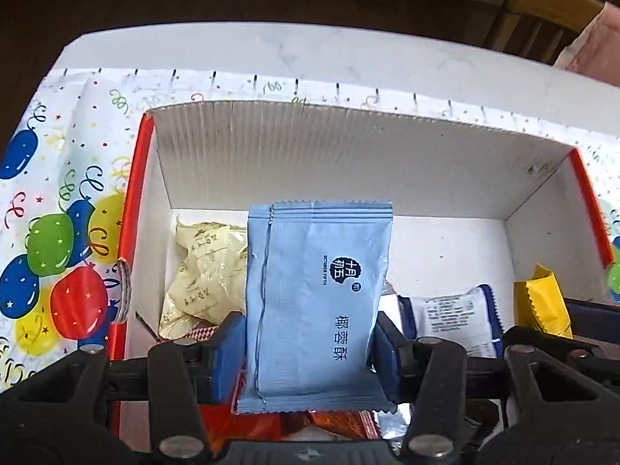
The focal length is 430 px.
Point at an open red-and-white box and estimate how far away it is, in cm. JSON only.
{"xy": [357, 142], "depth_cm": 25.4}
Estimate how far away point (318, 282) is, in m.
0.146
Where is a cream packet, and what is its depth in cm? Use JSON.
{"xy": [204, 273], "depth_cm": 24.0}
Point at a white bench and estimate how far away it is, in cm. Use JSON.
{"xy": [312, 54], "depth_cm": 40.5}
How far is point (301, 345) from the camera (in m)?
0.140
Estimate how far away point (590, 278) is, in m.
0.231
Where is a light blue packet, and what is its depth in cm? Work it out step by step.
Position in the image: (320, 296)
Endpoints: (314, 202), (314, 409)
Span in pixels = 409 - 202 = 207 px
True span ≈ 7.3 cm
Depth = focal length · true span / span in pixels = 430 · 7.3 / 207 = 15.2 cm
